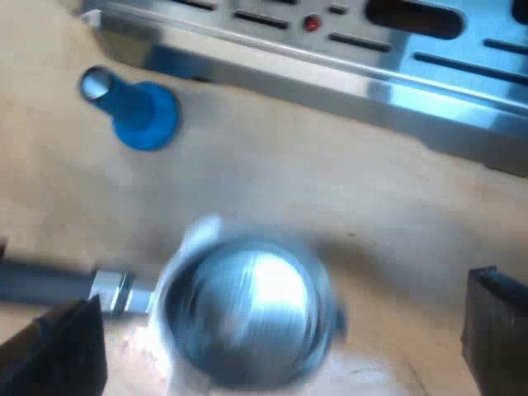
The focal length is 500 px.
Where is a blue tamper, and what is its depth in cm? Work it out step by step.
Pixel: (143, 110)
Edge pixels: (80, 94), (177, 126)
Size in pixels = √((177 − 80)² + (126 − 94)²) = 102 px
True size ≈ 6.9 cm
Depth = focal length × true size / size in pixels = 500 × 6.9 / 102 = 33.8 cm
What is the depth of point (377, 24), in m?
0.287
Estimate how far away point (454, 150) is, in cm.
30.2
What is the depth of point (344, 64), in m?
0.286
